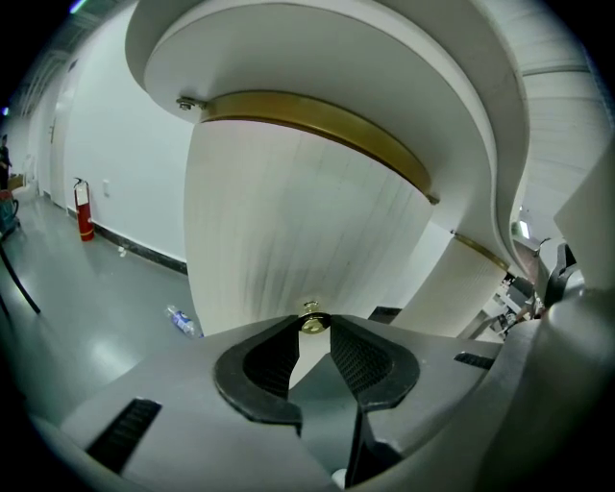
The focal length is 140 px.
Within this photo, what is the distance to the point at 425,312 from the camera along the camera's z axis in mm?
479

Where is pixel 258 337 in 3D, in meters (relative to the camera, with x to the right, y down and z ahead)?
(-0.030, 0.053, 0.072)

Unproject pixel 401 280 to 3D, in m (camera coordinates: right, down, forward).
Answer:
(0.572, 0.225, 0.826)

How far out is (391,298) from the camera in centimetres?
90.4

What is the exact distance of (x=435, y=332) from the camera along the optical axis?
1.404 feet

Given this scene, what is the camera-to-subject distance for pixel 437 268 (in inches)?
19.24

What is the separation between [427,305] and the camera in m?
0.48

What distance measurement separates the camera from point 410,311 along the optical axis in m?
0.55

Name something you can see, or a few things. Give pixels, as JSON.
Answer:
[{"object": "brass trim band", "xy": [327, 120]}, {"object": "small round brass knob", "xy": [309, 322]}]

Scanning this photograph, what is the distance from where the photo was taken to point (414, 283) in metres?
0.84

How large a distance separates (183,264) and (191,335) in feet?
1.41

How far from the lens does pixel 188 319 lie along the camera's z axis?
0.48 metres
